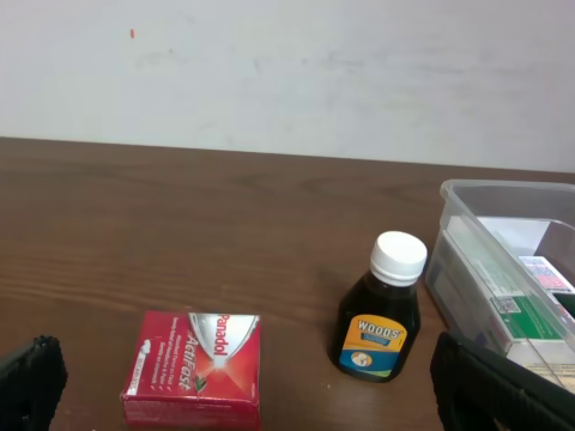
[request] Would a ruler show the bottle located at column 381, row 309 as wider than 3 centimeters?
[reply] Yes.
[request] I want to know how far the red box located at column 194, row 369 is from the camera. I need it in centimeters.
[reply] Roughly 24.8 centimeters.
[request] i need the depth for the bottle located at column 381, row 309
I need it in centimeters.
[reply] Roughly 24.4 centimeters.
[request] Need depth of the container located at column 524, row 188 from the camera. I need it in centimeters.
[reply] Roughly 33.5 centimeters.
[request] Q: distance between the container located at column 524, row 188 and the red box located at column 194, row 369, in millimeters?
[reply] Roughly 315 millimeters.
